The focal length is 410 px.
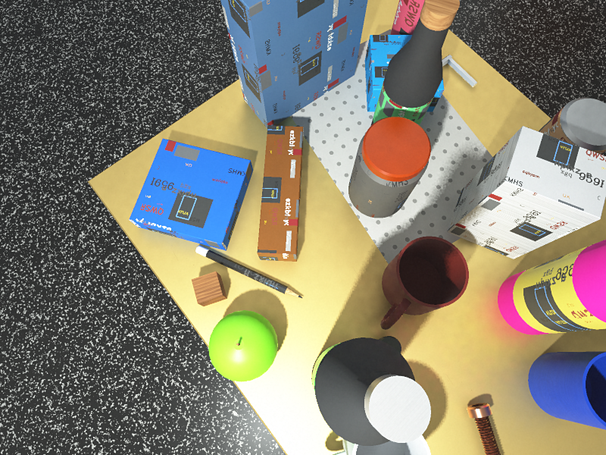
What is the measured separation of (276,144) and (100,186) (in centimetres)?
24.7

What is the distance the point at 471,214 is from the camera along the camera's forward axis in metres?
0.469

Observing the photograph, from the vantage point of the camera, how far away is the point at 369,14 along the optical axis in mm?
645

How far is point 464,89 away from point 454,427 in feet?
1.484

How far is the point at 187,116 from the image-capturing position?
23.34 inches

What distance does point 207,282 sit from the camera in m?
0.492

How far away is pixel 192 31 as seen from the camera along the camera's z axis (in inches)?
58.41

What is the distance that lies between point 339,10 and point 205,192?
264 mm

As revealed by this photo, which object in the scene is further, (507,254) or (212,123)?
(212,123)

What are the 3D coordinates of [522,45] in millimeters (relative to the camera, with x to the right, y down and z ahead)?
(773, -642, 1462)

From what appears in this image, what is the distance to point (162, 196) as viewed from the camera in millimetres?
522

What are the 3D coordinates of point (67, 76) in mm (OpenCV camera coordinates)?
(-813, -518, 1429)

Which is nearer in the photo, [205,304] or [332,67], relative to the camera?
[205,304]

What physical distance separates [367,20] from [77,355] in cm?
112.2

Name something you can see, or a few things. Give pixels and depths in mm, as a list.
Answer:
- box (281, 194): 517 mm
- hex key (459, 70): 605 mm
- bottle (379, 397): 203 mm
- mug (423, 278): 519 mm

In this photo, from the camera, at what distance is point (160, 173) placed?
53.2cm

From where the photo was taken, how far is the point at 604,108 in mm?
455

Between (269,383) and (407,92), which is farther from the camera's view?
(269,383)
